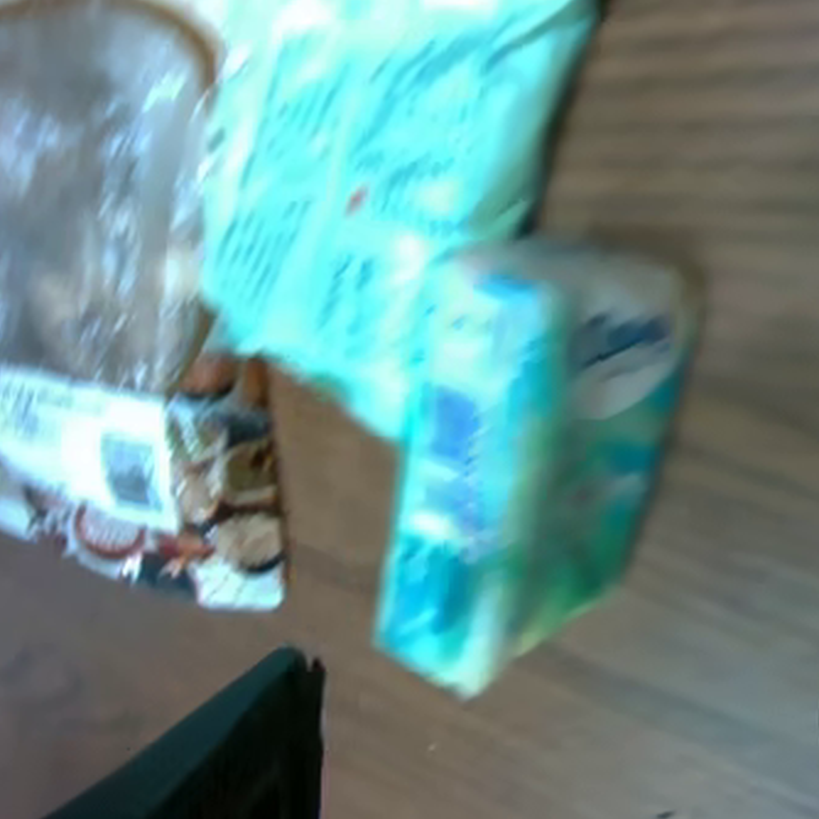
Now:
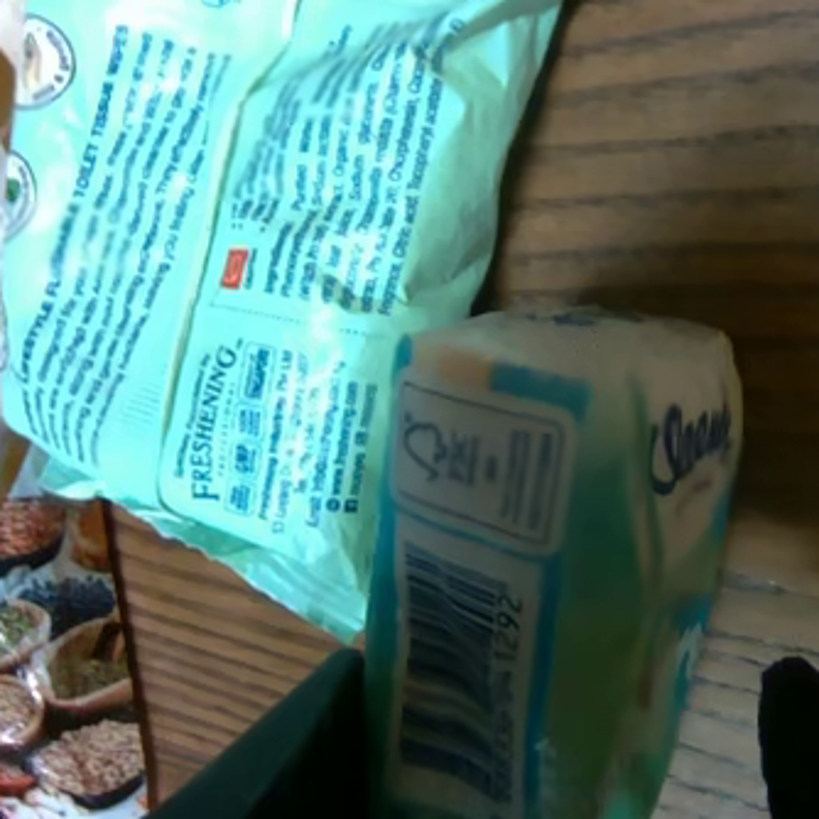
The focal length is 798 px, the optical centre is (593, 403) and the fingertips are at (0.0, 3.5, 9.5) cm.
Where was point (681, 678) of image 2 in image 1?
[625, 506]
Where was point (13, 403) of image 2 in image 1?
[211, 283]
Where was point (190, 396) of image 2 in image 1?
[322, 285]
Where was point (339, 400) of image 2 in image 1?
[417, 294]
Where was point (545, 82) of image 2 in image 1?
[577, 75]
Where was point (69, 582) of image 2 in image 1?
[237, 414]
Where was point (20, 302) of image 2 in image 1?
[217, 216]
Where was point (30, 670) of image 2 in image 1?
[210, 472]
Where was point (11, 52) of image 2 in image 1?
[210, 41]
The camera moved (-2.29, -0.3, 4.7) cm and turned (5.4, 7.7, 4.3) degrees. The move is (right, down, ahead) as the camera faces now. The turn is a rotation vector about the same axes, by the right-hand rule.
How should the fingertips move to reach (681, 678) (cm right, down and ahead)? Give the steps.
Match in image 1: (625, 506)
Lens distortion: small
Corrected for the turn = (625, 506) rotated by (-5.4, -7.7, -4.3) degrees = (528, 585)
Disparity in x = 528 − 681 = -153 px
Pixels from centre = 528 − 593 = -65 px
Depth = (focal length × move right − pixels from centre × move ahead) ÷ disparity = (798 × (-2.29) − (-65) × 4.7) ÷ (-153) = (-1827.42 − (-305.5)) ÷ (-153) = -1521.92 ÷ (-153) = 9.9 cm
Right of the camera = (x − centre x) × depth ÷ focal length = (681 − 593) × 9.9 ÷ 798 = 1.1 cm
Down from the camera = (y − centre y) × depth ÷ focal length = (678 − 403) × 9.9 ÷ 798 = 3.4 cm
Offset = (right, down, depth) − fingertips = (1.1, 3.4, 9.9) − (0.0, 3.5, 9.5) = (1.1, -0.1, 0.4) cm
Would the fingertips close on that exact spot? yes
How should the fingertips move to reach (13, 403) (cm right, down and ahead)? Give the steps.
Match in image 1: (211, 283)
Lens distortion: small
Corrected for the turn = (211, 283) rotated by (-5.4, -7.7, -4.3) degrees = (67, 388)
Disparity in x = 67 − 13 = 54 px
Pixels from centre = 67 − 593 = -526 px
Depth = (focal length × move right − pixels from centre × move ahead) ÷ disparity = (798 × (-2.29) − (-526) × 4.7) ÷ 54 = (-1827.42 − (-2472.2)) ÷ 54 = 644.78 ÷ 54 = 11.9 cm
Right of the camera ≈ -8.8 cm
Down from the camera ≈ 0.0 cm
Offset = (right, down, depth) − fingertips = (-8.8, 0.0, 11.9) − (0.0, 3.5, 9.5) = (-8.8, -3.5, 2.4) cm
Would the fingertips close on that exact spot? no
